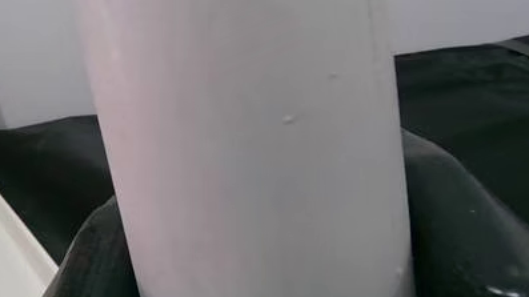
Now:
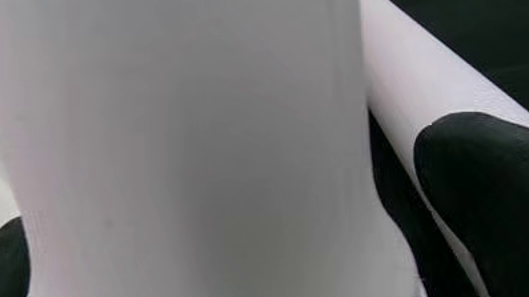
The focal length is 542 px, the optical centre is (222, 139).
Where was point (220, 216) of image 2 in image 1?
out of view
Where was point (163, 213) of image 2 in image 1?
out of view
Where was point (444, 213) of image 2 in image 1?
on the gripper
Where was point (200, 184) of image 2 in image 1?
out of view
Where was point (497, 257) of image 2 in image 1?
on the gripper
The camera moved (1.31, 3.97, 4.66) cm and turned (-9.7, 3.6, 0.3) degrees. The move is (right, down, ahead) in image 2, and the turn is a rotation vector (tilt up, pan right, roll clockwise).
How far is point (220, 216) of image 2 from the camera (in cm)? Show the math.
In image 1: out of view, so can't triangulate
Depth ≈ 6.4 cm
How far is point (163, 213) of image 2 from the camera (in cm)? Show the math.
In image 1: out of view, so can't triangulate
Depth ≈ 6.3 cm
